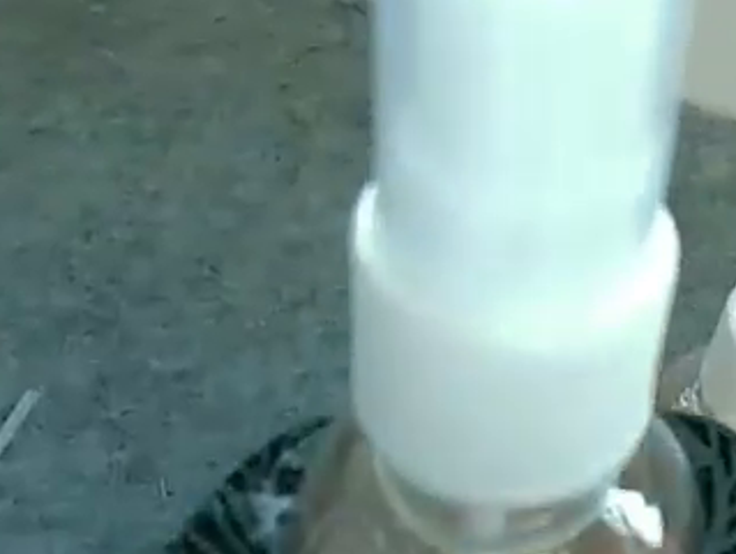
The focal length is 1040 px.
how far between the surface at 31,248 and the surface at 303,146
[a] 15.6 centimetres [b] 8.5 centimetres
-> [b]
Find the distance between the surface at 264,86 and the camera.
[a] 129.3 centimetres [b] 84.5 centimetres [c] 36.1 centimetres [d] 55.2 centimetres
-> [c]
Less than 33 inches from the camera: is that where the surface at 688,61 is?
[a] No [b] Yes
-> [b]
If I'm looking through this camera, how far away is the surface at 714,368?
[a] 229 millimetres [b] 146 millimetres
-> [b]
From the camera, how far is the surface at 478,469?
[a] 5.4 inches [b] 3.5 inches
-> [b]
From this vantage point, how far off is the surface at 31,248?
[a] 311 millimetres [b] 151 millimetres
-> [a]
